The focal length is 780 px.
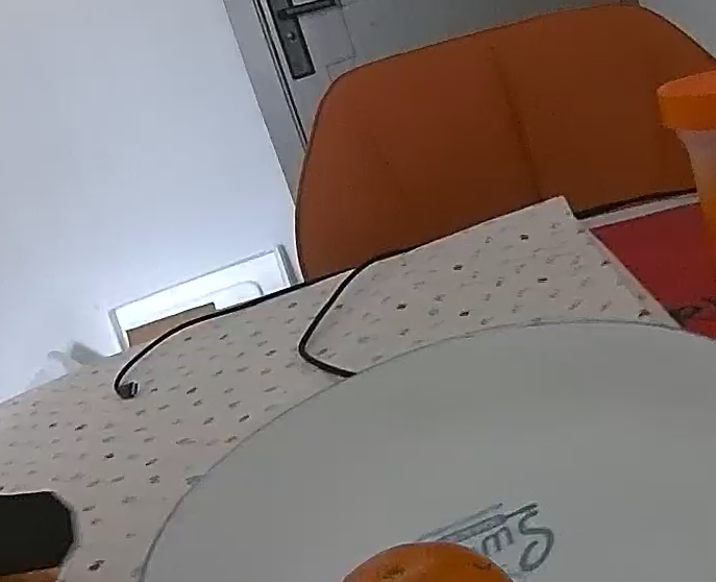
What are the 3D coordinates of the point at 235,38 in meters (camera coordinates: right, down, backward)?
(-0.276, -0.566, -1.658)

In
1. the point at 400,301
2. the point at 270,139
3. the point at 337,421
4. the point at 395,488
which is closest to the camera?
the point at 395,488

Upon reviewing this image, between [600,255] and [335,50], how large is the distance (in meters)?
1.318

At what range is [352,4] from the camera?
162.8 cm

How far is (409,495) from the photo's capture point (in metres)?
0.269

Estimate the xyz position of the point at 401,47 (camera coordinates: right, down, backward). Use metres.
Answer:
(0.086, -0.536, -1.650)

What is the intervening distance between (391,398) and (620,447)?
0.094 m

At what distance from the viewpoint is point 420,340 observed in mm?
425

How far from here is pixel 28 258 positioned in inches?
71.47

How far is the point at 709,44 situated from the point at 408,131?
2.891ft

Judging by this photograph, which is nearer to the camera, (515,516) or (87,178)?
(515,516)

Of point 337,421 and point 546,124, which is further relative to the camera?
point 546,124

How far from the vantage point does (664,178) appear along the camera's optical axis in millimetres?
710

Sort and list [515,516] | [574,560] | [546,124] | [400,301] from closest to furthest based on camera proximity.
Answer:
[574,560]
[515,516]
[400,301]
[546,124]

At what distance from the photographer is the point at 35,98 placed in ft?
5.612

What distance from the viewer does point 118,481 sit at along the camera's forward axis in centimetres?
38.6

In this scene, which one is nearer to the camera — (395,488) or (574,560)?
(574,560)

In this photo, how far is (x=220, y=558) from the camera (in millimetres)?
239

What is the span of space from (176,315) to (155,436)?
1.420 meters

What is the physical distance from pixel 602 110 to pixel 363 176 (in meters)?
0.245

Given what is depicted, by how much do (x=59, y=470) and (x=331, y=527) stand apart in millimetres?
240

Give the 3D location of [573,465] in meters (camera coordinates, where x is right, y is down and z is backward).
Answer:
(0.073, 0.058, -0.251)

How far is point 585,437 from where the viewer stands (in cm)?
25.8
